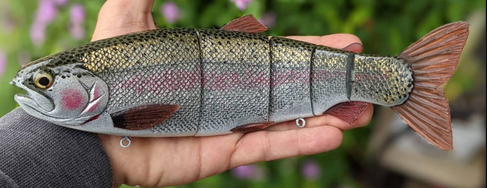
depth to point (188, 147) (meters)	0.345
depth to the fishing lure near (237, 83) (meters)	0.325
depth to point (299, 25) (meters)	0.433
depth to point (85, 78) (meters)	0.299
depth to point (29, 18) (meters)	0.451
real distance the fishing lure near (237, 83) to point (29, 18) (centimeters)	21.8
